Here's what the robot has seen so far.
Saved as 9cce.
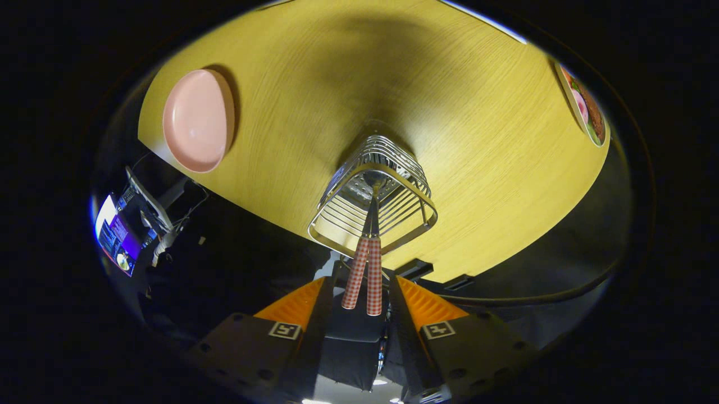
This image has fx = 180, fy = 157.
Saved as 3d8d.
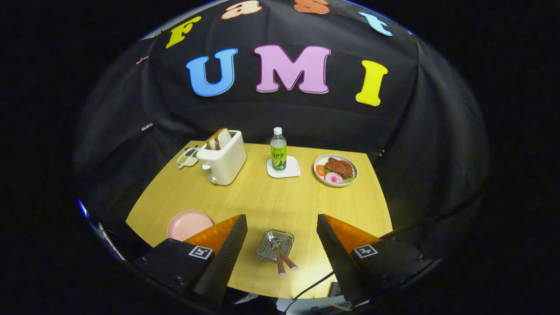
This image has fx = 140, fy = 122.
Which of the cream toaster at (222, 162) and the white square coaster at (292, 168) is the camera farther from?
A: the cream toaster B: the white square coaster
B
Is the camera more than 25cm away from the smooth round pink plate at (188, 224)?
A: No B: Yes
B
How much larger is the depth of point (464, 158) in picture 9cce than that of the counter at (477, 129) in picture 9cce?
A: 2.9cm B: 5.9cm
A
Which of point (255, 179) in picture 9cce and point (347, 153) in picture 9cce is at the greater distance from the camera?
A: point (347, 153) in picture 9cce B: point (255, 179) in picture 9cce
B
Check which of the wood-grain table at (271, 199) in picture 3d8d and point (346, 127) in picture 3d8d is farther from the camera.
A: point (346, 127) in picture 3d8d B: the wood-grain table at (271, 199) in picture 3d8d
A
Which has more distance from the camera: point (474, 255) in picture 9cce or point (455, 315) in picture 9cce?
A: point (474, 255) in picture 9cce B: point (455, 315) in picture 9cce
A
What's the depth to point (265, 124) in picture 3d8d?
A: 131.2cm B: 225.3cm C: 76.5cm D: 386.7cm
C
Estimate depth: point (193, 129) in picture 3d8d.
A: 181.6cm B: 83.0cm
B
